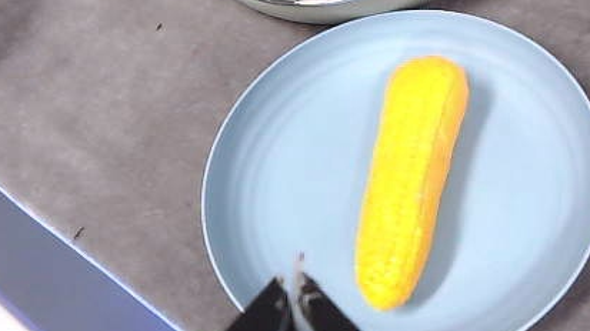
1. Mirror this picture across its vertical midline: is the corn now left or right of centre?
left
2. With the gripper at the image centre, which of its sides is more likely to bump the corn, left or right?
right
